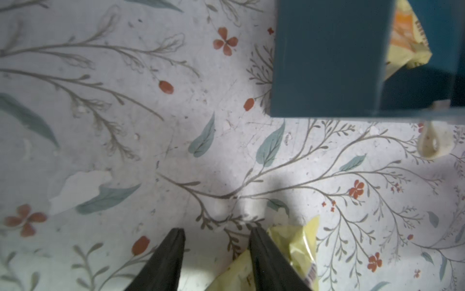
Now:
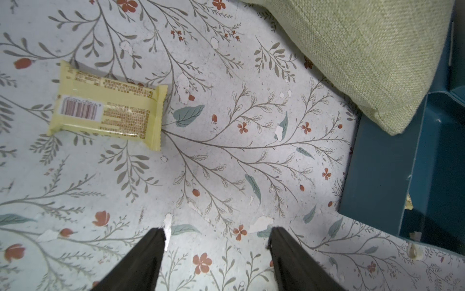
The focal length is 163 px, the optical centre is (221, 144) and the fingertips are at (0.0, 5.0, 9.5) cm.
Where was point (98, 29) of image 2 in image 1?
out of view
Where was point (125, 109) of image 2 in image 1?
out of view
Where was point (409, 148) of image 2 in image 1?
out of view
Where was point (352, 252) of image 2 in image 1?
[314, 177]
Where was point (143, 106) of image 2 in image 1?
out of view
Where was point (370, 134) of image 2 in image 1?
out of view
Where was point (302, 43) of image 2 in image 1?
out of view
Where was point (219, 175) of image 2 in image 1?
out of view
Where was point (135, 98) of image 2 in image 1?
out of view
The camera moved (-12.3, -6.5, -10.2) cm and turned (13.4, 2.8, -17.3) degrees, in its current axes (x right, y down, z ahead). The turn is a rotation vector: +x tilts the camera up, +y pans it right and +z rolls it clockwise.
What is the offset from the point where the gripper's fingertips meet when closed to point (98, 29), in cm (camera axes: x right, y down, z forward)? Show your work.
In image 1: out of view, so can't triangulate
Depth ≈ 13.8 cm
Right of the camera ≈ -10.4 cm
Down from the camera ≈ -9.1 cm
From the fingertips = (right, down, depth) - fingertips = (-10.4, -9.1, 13.8) - (0.0, 5.0, 9.5) = (-10.4, -14.1, 4.3) cm
If I closed now, would that point be between the fingertips? no
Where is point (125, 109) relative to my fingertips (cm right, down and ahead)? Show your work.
In image 1: out of view, so can't triangulate
Depth ≈ 12.8 cm
Right of the camera ≈ -7.5 cm
Down from the camera ≈ -2.6 cm
From the fingertips = (right, down, depth) - fingertips = (-7.5, -2.6, 12.8) - (0.0, 5.0, 9.5) = (-7.5, -7.6, 3.3) cm
If I closed now, would that point be between the fingertips? no
